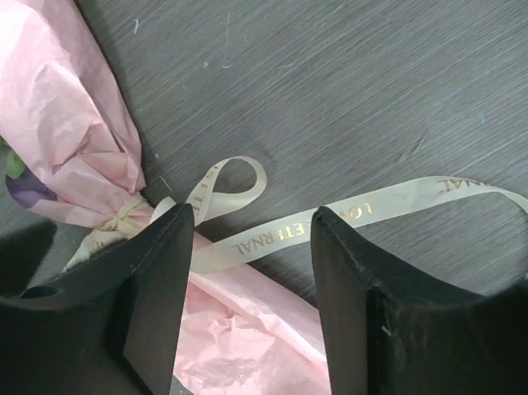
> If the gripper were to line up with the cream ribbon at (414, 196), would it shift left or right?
right
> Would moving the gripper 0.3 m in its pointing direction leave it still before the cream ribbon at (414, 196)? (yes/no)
no
